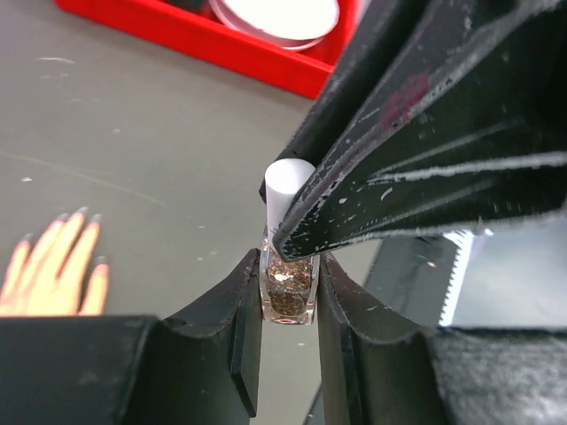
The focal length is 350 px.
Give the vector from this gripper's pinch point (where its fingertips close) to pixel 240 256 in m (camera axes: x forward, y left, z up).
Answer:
(0.269, 0.058, -0.033)

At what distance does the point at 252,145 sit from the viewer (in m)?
0.488

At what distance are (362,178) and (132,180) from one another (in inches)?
15.37

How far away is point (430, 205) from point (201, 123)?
427 mm

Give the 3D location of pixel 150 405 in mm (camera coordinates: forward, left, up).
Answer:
(41, 17, -23)

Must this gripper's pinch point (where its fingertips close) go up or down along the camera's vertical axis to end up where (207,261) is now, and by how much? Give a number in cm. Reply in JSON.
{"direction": "down", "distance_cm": 3.8}

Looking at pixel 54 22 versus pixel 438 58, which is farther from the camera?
pixel 54 22

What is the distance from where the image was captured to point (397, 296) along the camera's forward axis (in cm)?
45.5

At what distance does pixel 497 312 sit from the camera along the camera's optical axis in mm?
491

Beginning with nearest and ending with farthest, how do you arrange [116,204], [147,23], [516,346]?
[516,346] → [116,204] → [147,23]

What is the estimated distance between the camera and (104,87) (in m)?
0.458

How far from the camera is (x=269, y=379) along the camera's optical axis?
0.374 meters

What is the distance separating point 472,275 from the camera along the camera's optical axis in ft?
1.657

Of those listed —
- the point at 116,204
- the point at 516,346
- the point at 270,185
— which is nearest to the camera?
the point at 516,346

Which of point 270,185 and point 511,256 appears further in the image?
point 511,256

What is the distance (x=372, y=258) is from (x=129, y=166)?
0.336 metres

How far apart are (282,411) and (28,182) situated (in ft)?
1.230

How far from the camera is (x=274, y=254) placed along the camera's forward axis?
0.117m

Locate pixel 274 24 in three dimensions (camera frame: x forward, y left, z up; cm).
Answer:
(52.7, 2.1, 28.9)

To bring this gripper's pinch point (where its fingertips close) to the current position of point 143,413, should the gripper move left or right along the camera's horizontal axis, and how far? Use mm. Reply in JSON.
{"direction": "left", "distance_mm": 18}

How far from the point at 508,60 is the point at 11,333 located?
0.094m

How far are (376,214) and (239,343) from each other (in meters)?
0.053

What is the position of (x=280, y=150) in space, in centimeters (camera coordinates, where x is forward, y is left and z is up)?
(49.8, 1.1, 8.9)

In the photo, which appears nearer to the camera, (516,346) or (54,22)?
(516,346)

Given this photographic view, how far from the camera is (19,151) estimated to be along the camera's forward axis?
1.288 feet

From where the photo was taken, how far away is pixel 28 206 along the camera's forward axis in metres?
0.373

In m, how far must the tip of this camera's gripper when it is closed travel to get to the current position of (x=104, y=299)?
0.293
